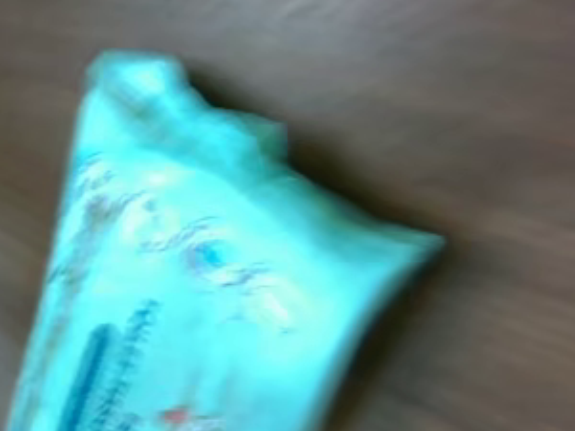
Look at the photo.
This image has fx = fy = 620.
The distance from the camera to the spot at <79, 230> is 132 millimeters.
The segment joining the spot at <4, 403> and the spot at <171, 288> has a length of 130 millimeters.
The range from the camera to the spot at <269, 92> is 137 millimeters.
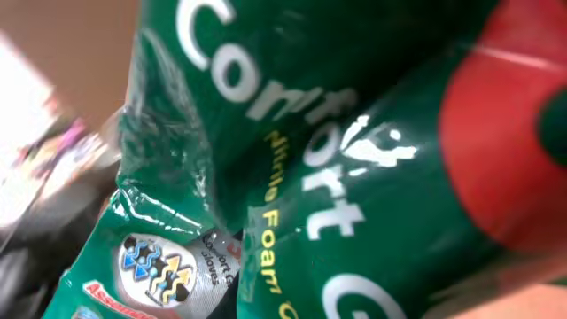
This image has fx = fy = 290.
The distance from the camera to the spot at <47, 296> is 286 millimeters.
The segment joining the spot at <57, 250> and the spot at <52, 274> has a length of 23 millimeters.
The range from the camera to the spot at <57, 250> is 285 millimeters.
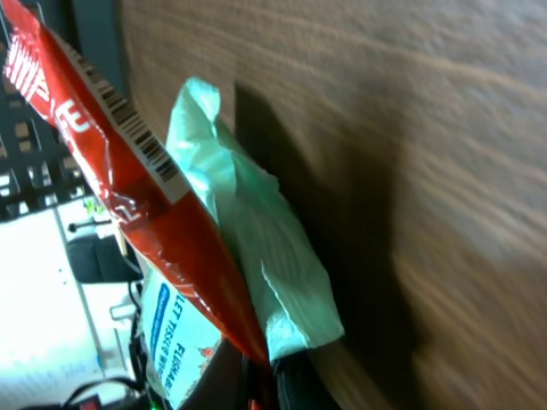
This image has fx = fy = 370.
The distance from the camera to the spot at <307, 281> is 81 millimeters.
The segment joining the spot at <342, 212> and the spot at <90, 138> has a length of 54 millimeters.
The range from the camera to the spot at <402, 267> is 72 millimeters.
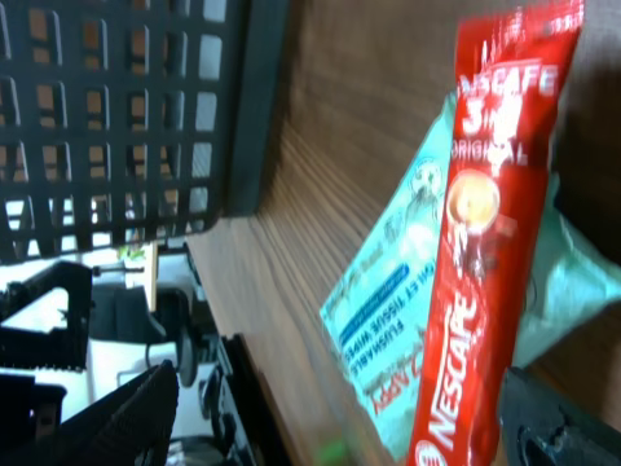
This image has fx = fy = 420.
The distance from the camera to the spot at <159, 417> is 88 millimeters.
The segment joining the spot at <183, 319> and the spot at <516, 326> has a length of 2368 millimeters.
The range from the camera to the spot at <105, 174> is 286 millimeters.
